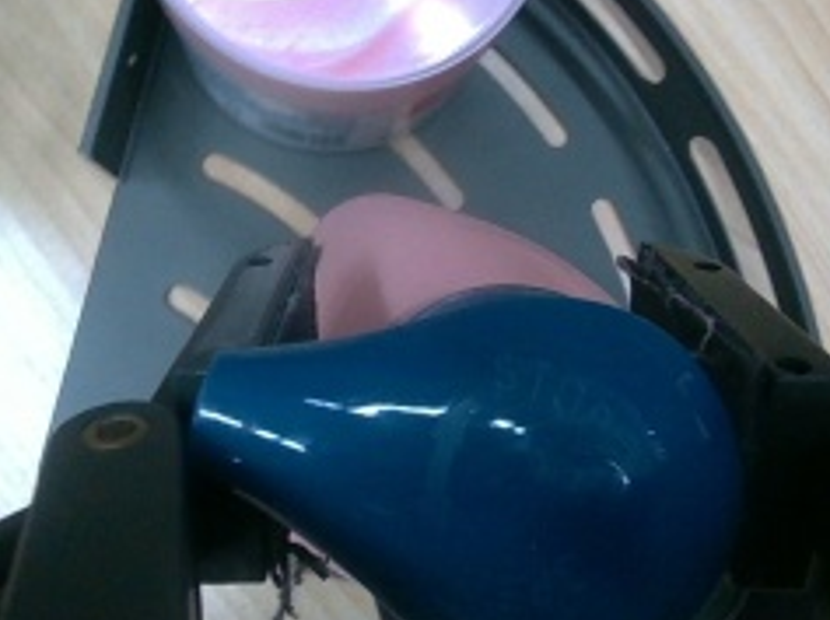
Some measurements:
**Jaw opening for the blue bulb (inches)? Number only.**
1.7

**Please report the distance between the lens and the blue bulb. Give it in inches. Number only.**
2.7

